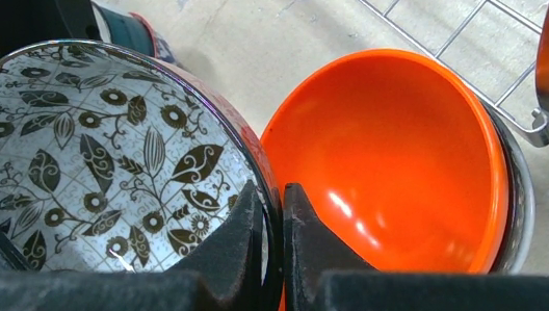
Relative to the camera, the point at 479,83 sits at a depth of 24.5cm.
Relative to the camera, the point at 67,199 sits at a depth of 16.9cm.
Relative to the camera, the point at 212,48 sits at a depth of 37.6cm.
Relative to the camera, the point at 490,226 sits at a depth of 13.1cm.
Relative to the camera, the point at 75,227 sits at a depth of 17.0cm.
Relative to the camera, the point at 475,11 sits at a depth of 24.8cm.
